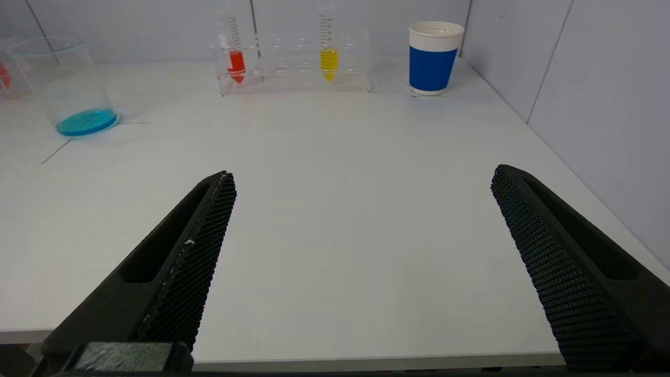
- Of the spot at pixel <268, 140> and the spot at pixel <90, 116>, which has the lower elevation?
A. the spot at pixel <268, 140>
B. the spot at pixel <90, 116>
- A
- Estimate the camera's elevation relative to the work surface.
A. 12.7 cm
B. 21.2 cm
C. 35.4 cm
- B
